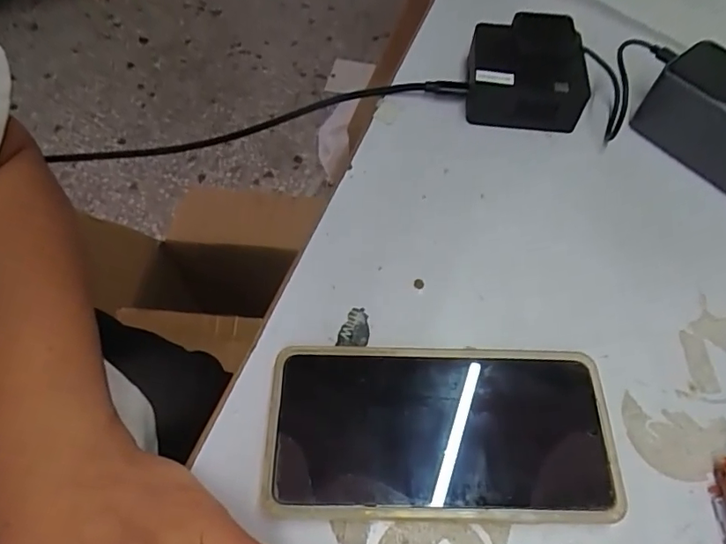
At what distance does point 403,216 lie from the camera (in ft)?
1.187

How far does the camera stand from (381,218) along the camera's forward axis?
366 mm

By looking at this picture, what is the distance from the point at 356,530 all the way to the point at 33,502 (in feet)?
0.457

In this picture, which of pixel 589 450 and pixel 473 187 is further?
pixel 473 187

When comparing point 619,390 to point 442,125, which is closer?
point 619,390

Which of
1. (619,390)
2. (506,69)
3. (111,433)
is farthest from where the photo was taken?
(506,69)

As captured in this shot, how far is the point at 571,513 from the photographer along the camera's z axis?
0.236m

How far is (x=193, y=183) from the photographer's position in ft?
4.355

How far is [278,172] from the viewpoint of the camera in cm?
135.1

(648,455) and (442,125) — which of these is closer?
(648,455)

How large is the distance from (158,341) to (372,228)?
0.266m

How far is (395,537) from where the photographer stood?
0.780 feet

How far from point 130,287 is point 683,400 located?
74.0cm

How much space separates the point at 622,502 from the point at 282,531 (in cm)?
15.7

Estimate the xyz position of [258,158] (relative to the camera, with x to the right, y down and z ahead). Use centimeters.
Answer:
(-28.4, -31.1, 139.8)

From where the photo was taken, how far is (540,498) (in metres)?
0.236

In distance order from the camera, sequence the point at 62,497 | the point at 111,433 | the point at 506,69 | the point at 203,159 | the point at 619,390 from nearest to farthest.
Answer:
1. the point at 62,497
2. the point at 111,433
3. the point at 619,390
4. the point at 506,69
5. the point at 203,159

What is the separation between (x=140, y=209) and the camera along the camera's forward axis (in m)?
1.289

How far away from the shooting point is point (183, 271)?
784 mm

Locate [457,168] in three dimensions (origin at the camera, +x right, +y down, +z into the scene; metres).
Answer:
(0.065, -0.071, 0.351)

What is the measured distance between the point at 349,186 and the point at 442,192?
2.52 inches

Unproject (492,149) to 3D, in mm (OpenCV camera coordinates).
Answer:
(91, -86, 358)

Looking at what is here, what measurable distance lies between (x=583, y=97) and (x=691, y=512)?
0.257m
